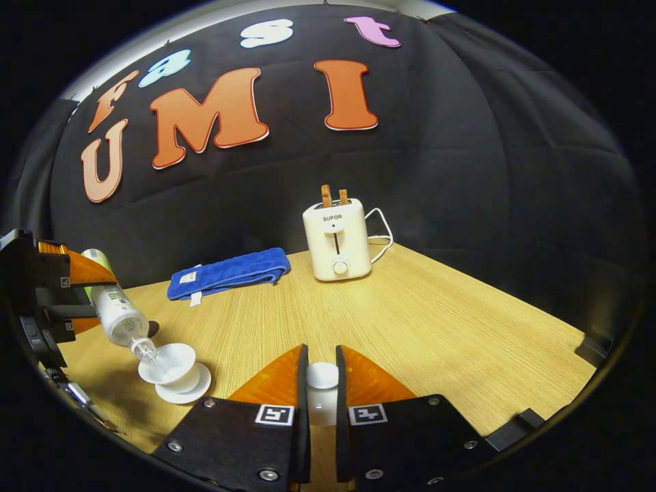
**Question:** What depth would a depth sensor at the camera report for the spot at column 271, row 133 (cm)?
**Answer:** 55.9 cm

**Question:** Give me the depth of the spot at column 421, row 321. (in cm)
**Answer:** 27.4 cm

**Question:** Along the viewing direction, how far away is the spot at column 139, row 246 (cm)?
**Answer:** 57.2 cm

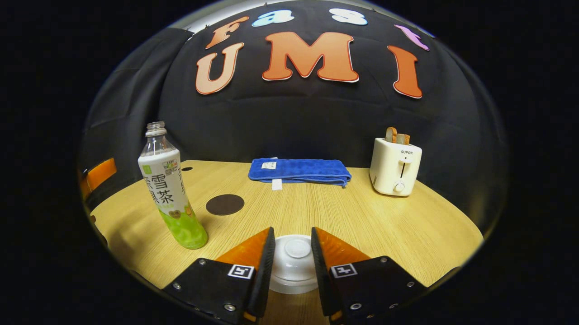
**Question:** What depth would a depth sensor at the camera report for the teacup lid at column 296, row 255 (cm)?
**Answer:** 11.8 cm

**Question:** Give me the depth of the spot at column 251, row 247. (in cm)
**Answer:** 10.1 cm

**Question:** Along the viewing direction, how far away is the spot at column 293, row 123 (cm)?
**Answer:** 59.1 cm

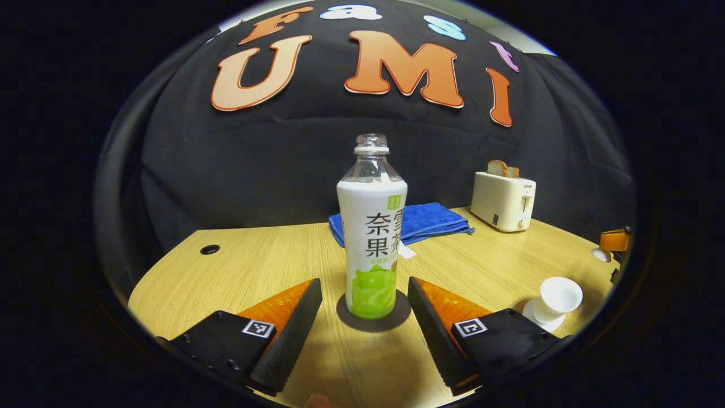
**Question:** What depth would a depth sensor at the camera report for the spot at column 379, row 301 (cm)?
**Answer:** 15.5 cm

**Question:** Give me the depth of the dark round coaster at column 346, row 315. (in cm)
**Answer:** 18.0 cm

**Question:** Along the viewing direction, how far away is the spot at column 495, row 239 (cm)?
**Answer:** 32.7 cm

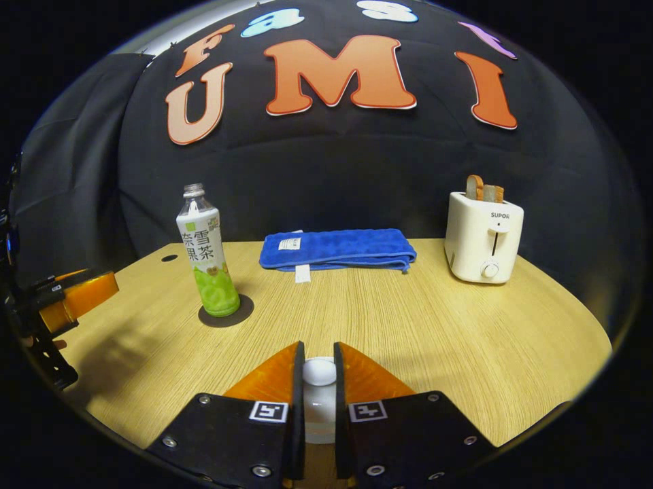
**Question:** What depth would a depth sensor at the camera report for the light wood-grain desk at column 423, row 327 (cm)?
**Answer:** 26.6 cm

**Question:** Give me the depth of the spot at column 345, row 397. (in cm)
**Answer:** 7.7 cm

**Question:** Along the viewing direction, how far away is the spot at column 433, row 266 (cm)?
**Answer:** 45.9 cm

